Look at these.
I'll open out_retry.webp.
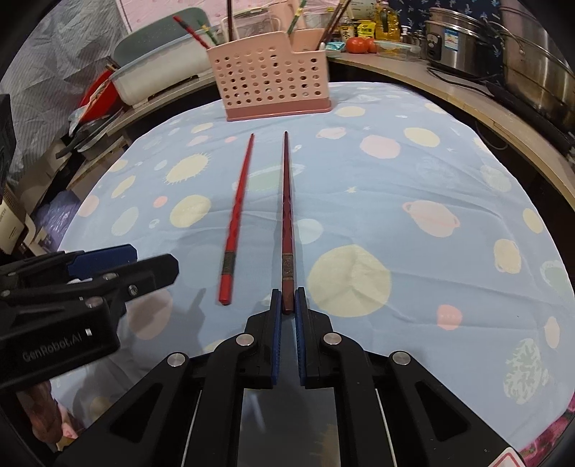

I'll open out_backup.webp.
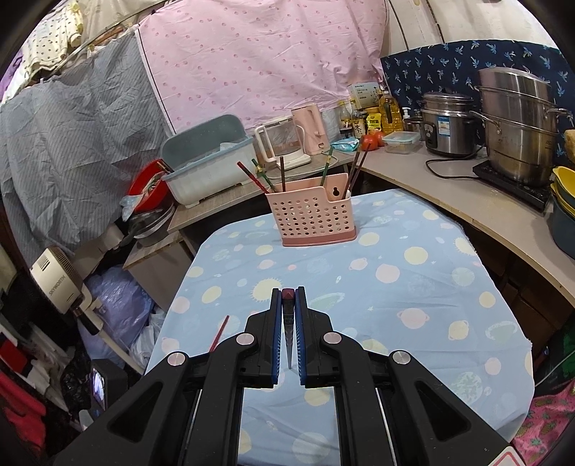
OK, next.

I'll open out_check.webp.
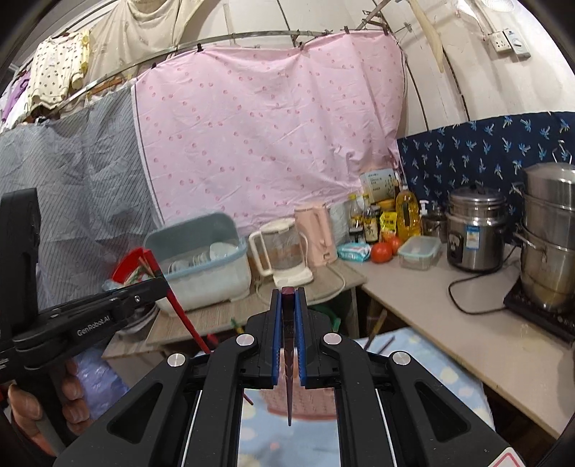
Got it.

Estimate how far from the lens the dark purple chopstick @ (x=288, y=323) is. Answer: 12.2cm or so.
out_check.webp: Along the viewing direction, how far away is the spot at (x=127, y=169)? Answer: Roughly 77.0cm from the viewpoint.
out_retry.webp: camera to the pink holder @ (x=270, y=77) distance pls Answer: Maybe 27.6cm.
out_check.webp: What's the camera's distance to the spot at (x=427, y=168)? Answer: Its depth is about 95.4cm.
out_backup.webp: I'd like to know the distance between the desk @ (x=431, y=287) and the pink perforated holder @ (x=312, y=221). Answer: Approximately 29.4cm.
